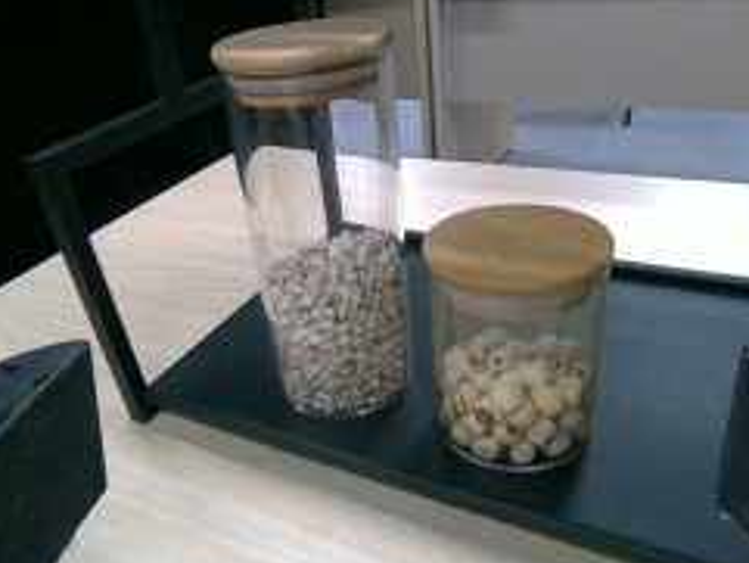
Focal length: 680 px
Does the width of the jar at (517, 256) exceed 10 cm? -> No
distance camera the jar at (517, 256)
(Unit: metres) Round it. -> 0.23 m
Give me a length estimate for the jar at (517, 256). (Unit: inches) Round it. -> 4 in
